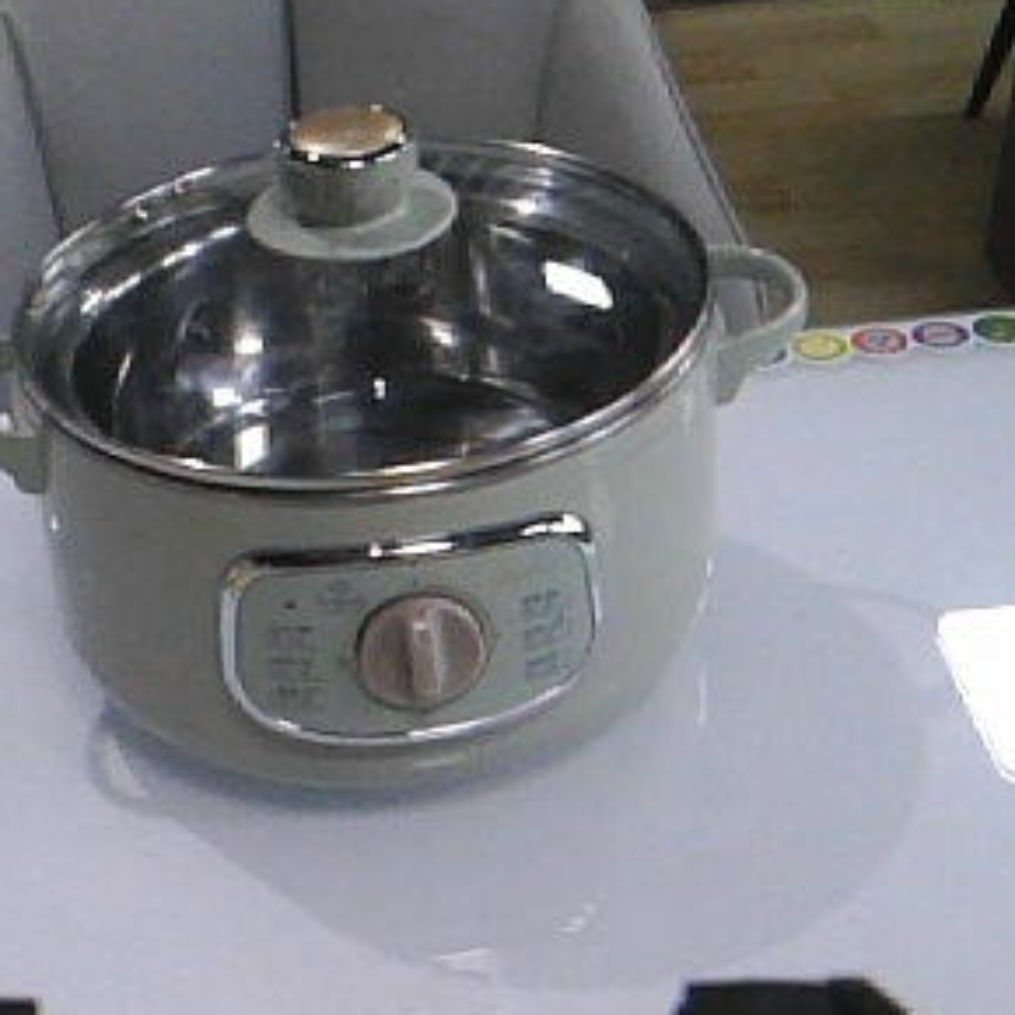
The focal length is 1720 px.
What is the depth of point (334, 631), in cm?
52.5
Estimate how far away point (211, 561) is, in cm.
52.8
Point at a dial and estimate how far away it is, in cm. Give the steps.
Position in the image: (425, 645)
Opposite edges: (358, 651), (488, 651)
Apparent size = 488 - 358 = 130 px
True size ≈ 4.0 cm
Distance from the camera = focal length * true size / apparent size = 1720 * 4.0 / 130 = 52.9 cm
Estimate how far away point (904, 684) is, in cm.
63.0
